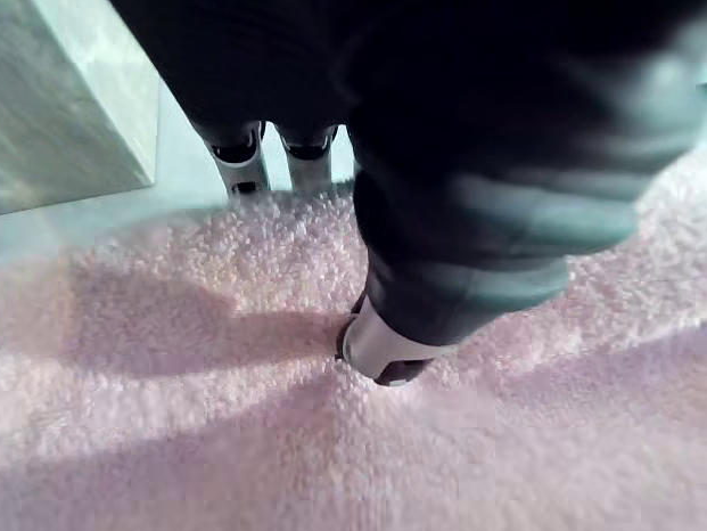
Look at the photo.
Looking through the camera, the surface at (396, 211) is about 6.2 cm away.
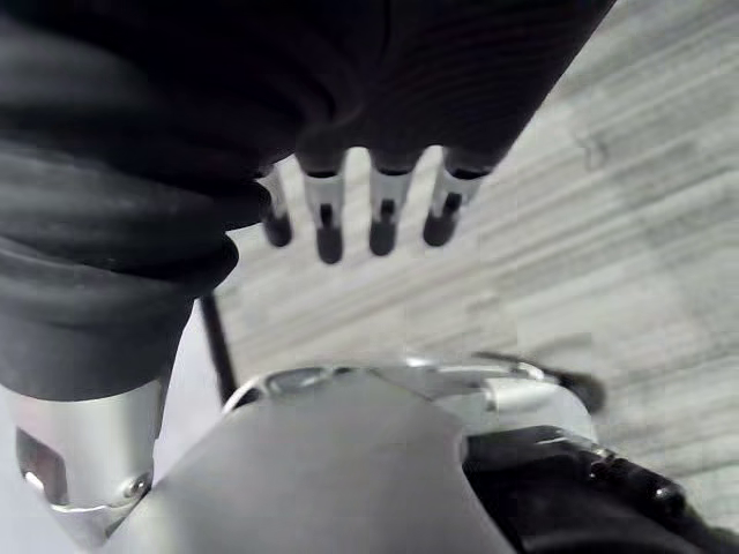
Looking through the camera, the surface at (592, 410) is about 51.4 cm away.
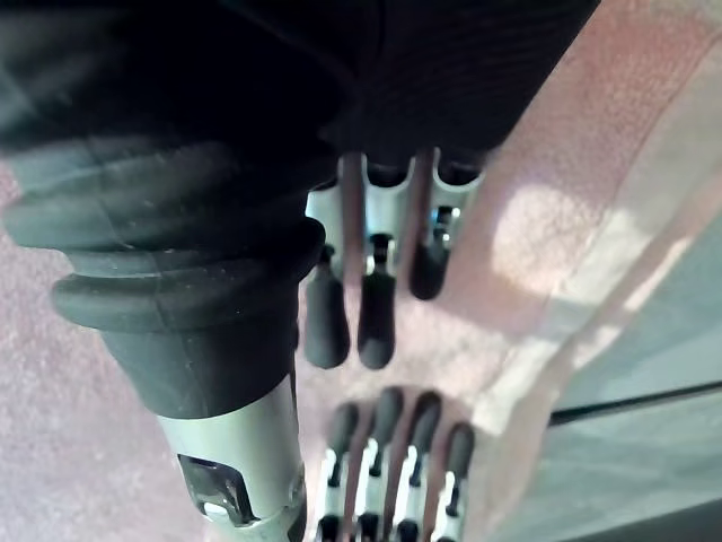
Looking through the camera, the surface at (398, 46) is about 6.6 cm away.
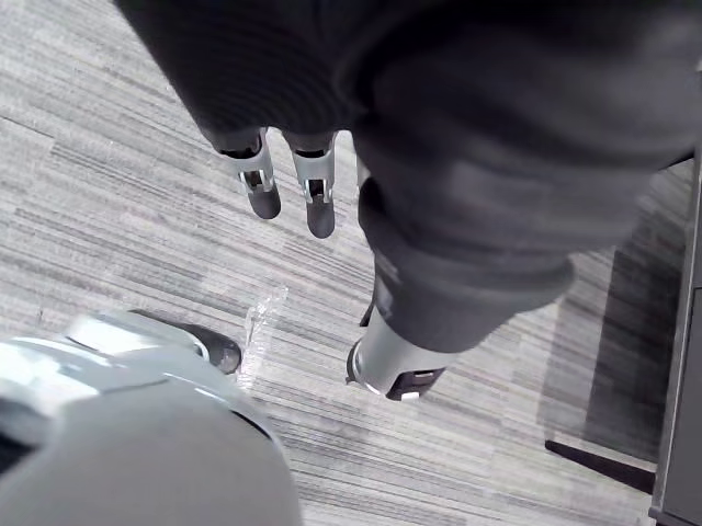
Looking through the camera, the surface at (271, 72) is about 6.4 cm away.
